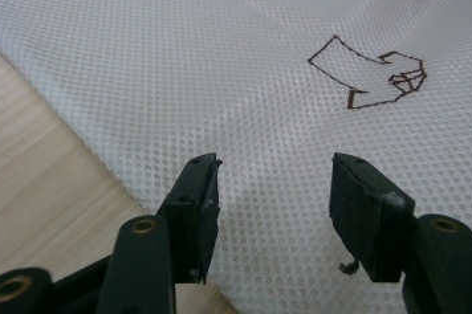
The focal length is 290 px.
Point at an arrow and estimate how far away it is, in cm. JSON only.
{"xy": [369, 78], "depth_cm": 17.9}
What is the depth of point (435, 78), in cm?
18.1
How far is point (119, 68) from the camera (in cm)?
16.8
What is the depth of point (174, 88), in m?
0.163
